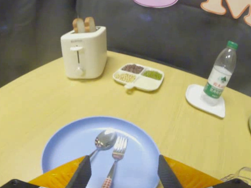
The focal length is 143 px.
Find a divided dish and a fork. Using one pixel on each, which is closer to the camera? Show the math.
Divided dish: at (138, 77), depth ≈ 46.6 cm
Fork: at (110, 175), depth ≈ 20.8 cm
Depths: 20.8 < 46.6
Closer to the camera: fork
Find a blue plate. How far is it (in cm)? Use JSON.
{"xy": [65, 145], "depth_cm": 24.3}
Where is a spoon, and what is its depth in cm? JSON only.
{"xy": [103, 141], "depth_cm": 26.6}
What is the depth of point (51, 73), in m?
0.480
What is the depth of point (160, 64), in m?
0.602
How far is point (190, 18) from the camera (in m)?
0.458
